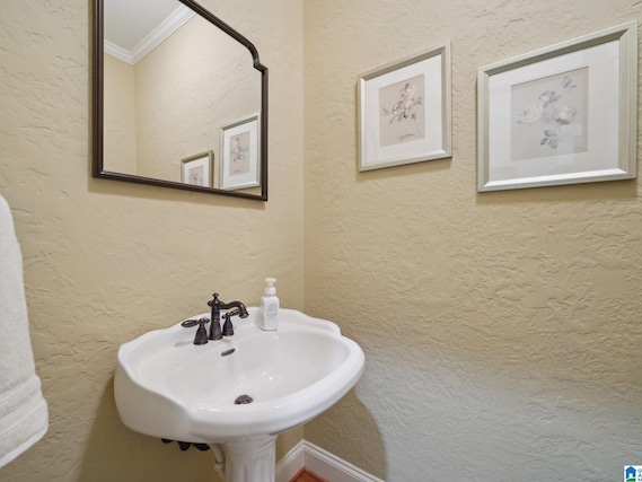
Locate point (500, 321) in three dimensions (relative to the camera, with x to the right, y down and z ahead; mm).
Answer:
(560, 253, 854)

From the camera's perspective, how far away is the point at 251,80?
3.29 ft

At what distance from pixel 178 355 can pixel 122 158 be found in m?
0.55

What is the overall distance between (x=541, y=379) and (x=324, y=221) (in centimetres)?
89

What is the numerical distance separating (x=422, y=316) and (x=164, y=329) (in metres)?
0.87

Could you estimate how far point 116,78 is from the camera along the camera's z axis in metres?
0.65

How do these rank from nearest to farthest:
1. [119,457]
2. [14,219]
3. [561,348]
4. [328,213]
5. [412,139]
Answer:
[14,219] < [119,457] < [561,348] < [412,139] < [328,213]

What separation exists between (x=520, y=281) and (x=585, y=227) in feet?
0.69

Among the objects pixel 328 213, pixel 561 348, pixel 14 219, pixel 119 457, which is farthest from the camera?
pixel 328 213

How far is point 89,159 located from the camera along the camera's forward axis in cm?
60

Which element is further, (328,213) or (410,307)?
(328,213)

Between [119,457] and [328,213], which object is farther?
[328,213]

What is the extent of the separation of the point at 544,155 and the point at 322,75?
904mm

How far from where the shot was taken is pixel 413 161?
3.15ft

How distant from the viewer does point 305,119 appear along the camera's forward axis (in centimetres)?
124

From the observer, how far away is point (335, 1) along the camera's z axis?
1137 millimetres

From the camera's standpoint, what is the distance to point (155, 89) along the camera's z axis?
0.73 m

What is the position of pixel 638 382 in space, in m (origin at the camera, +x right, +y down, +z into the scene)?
(0.81, 0.36, 0.72)

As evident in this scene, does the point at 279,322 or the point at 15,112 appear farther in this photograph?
the point at 279,322

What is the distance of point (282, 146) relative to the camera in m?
1.14

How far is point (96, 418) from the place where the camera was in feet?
1.99

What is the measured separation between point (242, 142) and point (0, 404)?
89 centimetres

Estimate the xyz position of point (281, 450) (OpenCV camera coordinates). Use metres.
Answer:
(-0.18, 0.91, 1.12)
